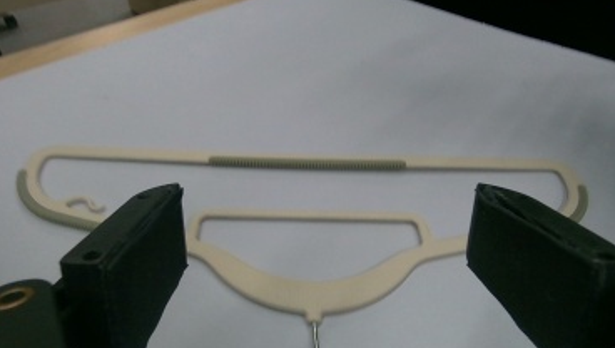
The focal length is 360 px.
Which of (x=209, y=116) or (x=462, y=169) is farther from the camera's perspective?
(x=209, y=116)

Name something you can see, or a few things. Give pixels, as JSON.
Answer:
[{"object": "hanger", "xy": [303, 163]}]

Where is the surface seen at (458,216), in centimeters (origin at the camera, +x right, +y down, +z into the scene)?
(10.4, 3.0, 25.6)

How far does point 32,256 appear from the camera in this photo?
20.7 cm

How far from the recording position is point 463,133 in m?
0.324

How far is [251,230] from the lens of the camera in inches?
9.21

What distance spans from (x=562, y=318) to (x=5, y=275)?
25.7cm

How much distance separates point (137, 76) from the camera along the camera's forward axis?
0.355 m

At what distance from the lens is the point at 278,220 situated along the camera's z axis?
242mm

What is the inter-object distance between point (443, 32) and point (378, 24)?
82 mm

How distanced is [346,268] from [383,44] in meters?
0.309

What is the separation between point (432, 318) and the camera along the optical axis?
7.91 inches

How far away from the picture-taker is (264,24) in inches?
17.99

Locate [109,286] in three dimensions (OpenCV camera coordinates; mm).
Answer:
(-34, 20, 60)

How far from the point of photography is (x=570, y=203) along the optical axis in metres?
0.269

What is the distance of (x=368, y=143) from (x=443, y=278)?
0.416 feet

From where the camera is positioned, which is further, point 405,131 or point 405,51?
point 405,51

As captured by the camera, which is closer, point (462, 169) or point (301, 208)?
point (301, 208)
